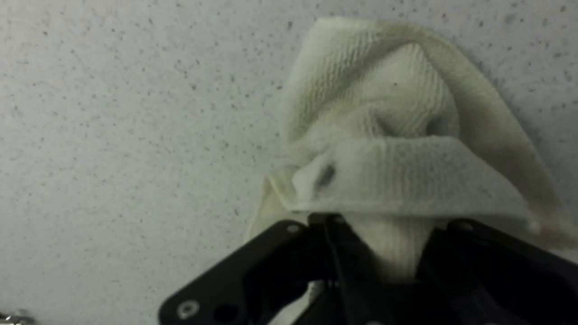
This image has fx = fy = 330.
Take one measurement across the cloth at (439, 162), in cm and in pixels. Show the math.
Actual size ≈ 13.3 cm
Edges: (282, 123), (554, 191)
Size in the image = √((554 − 282)² + (191 − 123)²) = 280 px
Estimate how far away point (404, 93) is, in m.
0.14
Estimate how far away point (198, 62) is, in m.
0.16
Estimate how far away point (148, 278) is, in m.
0.24
